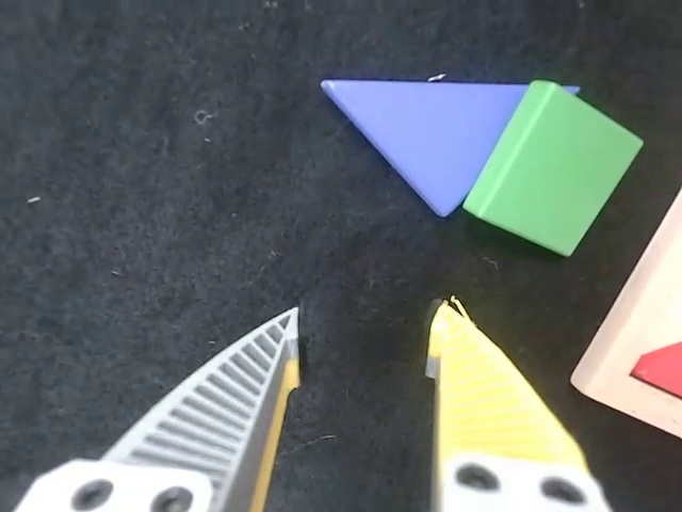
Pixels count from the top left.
* **greater camera distance (pixel (636, 412), the green square near (555, 165)):** pixel (636, 412)
* **dist the green square near (555, 165) to pixel (675, 469):** 11 cm
* **the blue-violet triangle near (436, 133) camera distance:** 13 cm
* **pixel (66, 416) camera range:** 15 cm
* **distance from camera to pixel (675, 469):** 16 cm
* **depth at pixel (437, 32):** 13 cm
* **pixel (569, 299) distance to camera:** 14 cm
* **pixel (636, 412) / the blue-violet triangle near (436, 133) distance:** 10 cm
